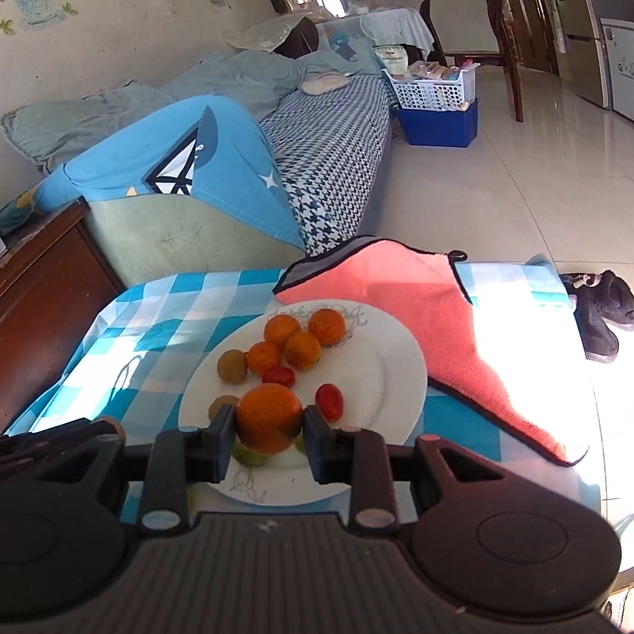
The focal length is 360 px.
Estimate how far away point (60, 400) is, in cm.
41.8
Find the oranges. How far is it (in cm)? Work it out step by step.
Location: (297, 337)
Opposite edges: (289, 364), (315, 337)
Span in pixels = √((315 - 289)² + (364 - 337)²) = 37 px
Physical span ≈ 3.1 cm
Depth = focal length × physical span / span in pixels = 360 × 3.1 / 37 = 30.2 cm
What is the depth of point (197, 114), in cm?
35.4
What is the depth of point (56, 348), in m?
0.461
